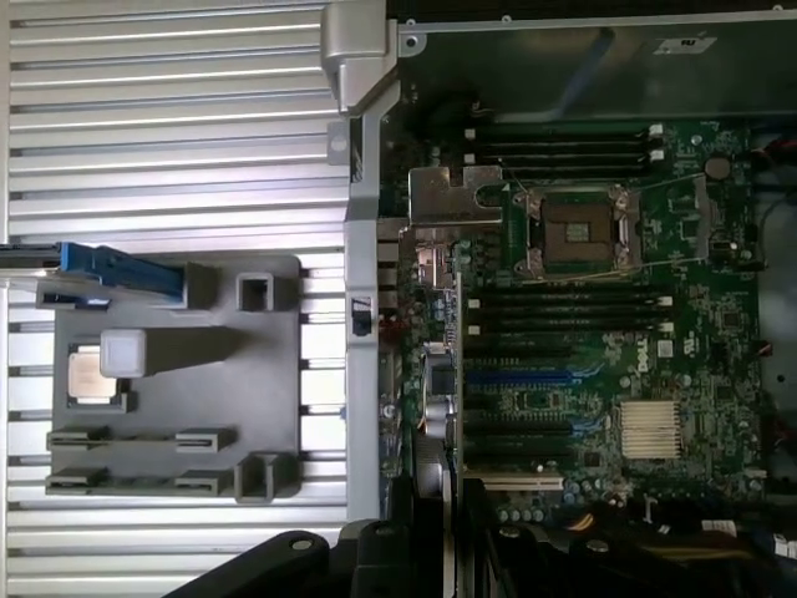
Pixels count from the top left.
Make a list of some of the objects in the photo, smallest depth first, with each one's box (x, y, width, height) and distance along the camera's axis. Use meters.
blue plastic part: [60, 243, 124, 58]; 0.299 m
silver heatsink: [620, 401, 61, 59]; 0.382 m
blue plastic part: [570, 419, 34, 18]; 0.390 m
green computer motherboard: [397, 121, 368, 401]; 0.392 m
blue plastic part: [466, 370, 114, 16]; 0.394 m

